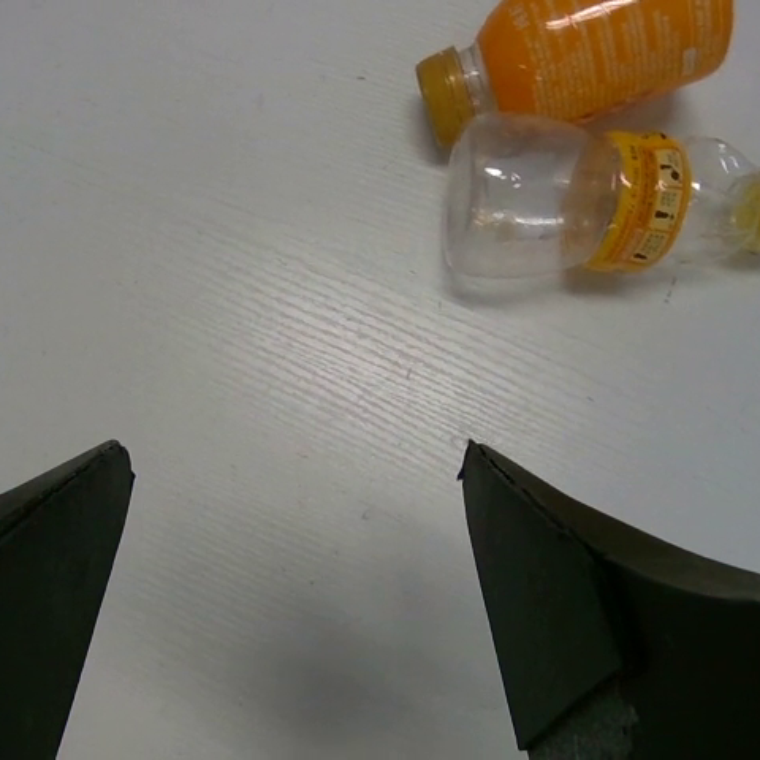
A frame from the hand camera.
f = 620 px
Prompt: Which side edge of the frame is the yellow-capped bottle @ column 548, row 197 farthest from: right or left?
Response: left

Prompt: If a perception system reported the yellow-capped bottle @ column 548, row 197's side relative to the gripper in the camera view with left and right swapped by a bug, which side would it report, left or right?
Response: left

